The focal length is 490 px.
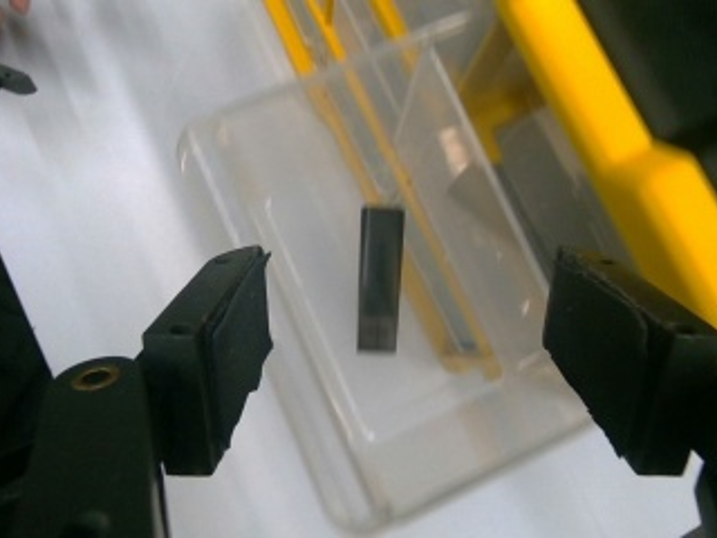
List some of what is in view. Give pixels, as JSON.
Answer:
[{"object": "small block", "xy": [382, 279]}]

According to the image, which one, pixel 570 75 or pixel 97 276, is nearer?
pixel 570 75

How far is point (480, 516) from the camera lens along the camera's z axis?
1.319 feet

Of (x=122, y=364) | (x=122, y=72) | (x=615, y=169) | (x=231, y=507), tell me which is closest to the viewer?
(x=122, y=364)

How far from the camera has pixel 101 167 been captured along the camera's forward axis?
41.9cm

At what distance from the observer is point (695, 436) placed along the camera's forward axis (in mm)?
74

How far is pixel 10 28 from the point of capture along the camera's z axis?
1.403 ft

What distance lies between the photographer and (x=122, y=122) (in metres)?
0.426

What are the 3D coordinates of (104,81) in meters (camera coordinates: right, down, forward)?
(-0.223, -0.164, 0.429)

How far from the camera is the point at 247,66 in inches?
17.39

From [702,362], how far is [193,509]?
1.333ft

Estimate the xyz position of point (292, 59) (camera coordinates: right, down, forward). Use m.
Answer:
(-0.057, -0.182, 0.423)

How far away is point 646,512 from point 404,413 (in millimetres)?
228

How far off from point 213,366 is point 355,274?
349 mm

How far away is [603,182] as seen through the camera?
12.6 cm

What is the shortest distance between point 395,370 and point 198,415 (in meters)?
0.351

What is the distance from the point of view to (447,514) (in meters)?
0.401

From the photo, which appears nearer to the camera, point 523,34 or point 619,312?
point 619,312
